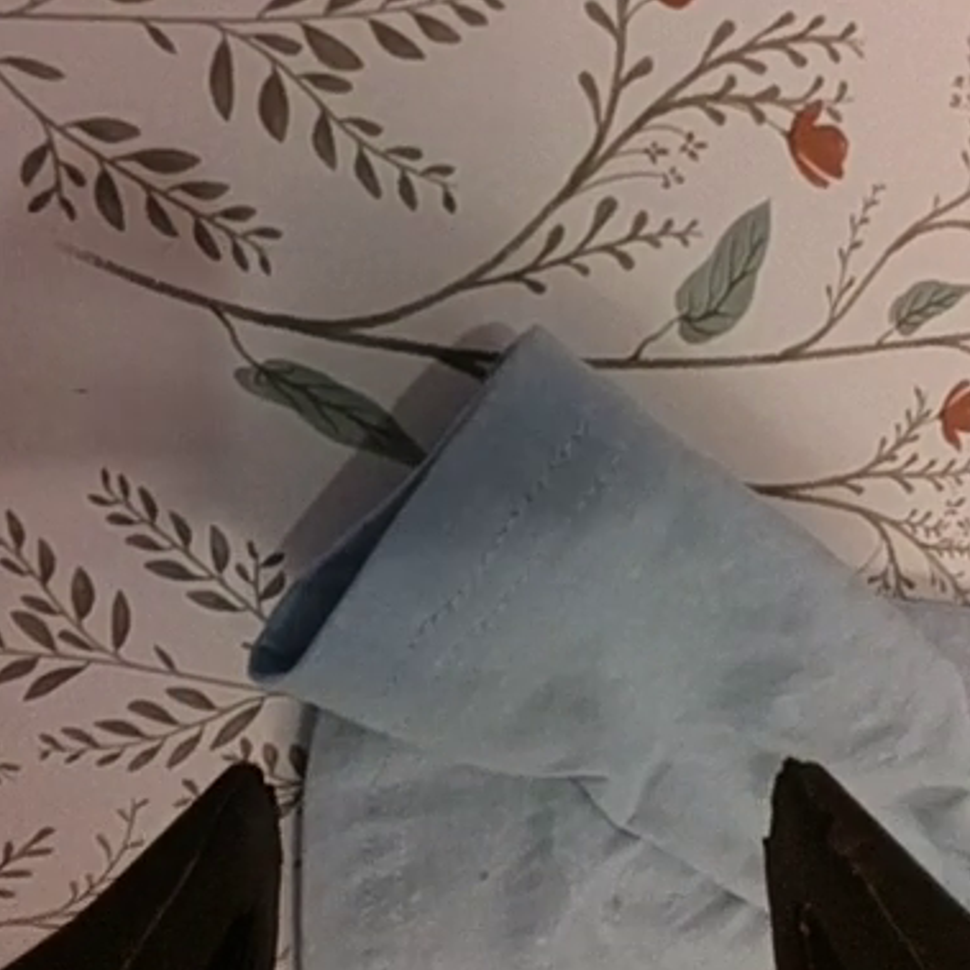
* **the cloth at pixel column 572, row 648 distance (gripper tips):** 4 centimetres
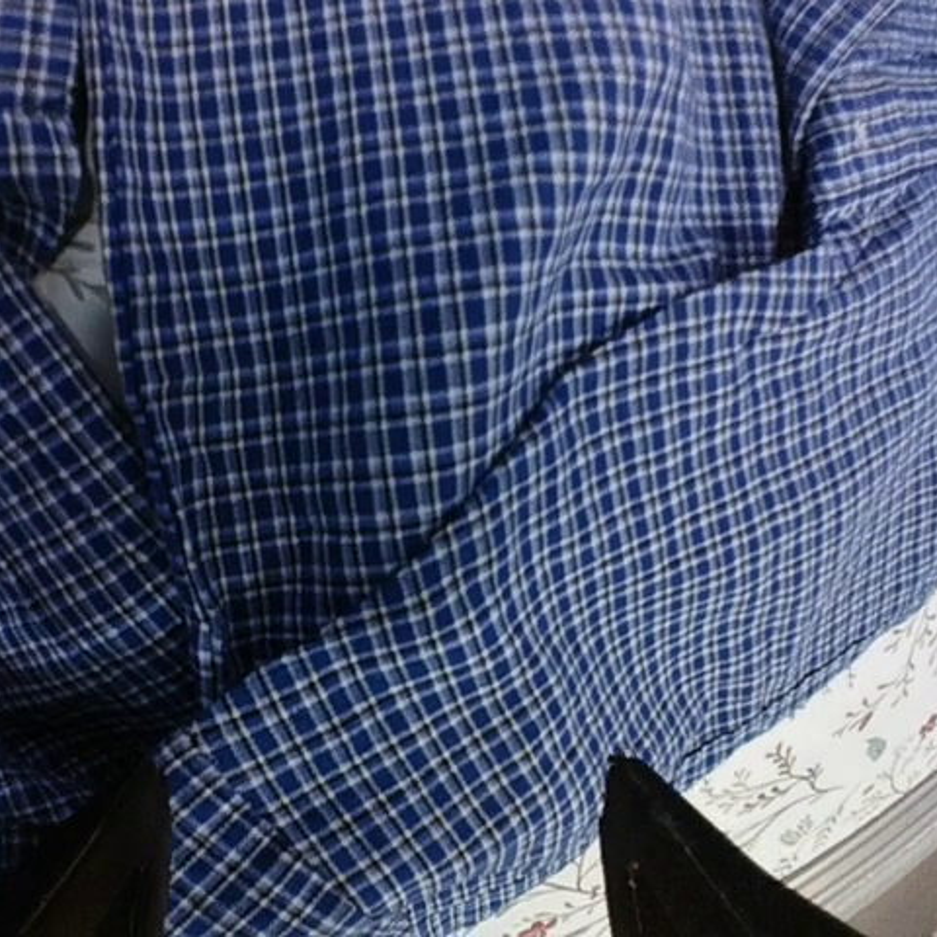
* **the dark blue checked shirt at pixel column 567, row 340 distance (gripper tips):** 9 centimetres
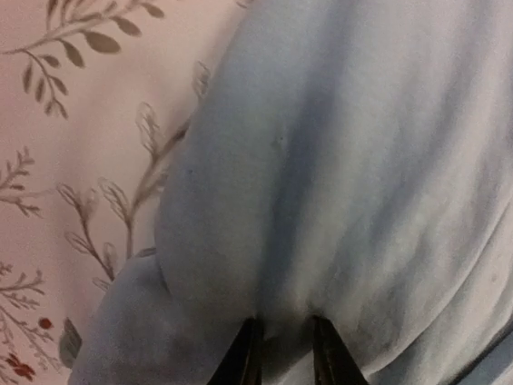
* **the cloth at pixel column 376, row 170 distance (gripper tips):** 6 centimetres
